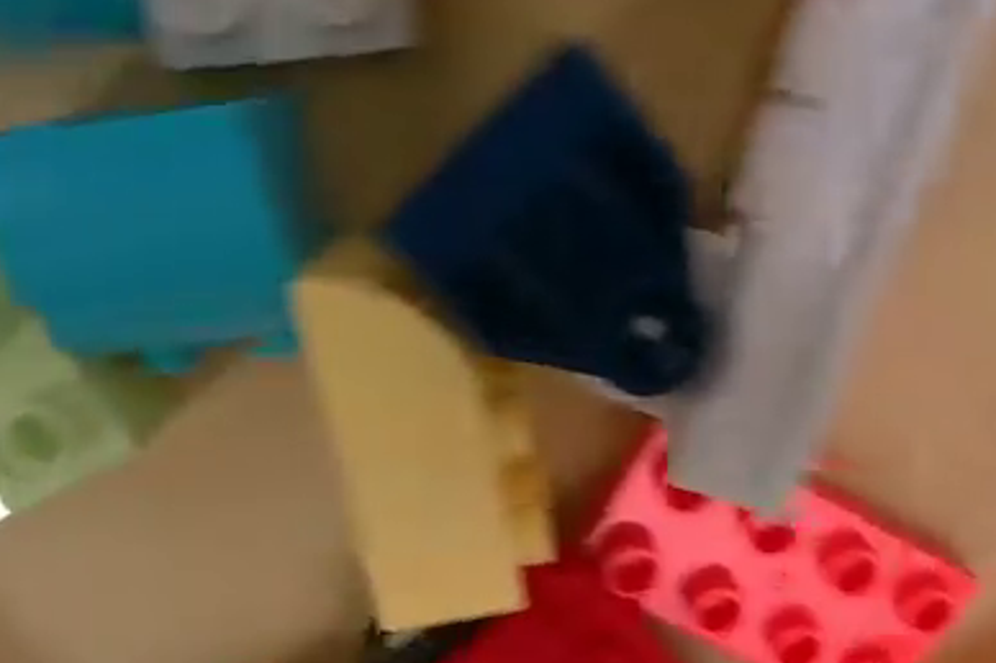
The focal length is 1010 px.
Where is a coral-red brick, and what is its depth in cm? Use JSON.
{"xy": [781, 579], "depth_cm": 16.7}
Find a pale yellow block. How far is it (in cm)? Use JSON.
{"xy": [412, 450], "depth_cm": 13.0}
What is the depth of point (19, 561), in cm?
16.1
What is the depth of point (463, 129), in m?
0.14
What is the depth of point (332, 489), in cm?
16.3
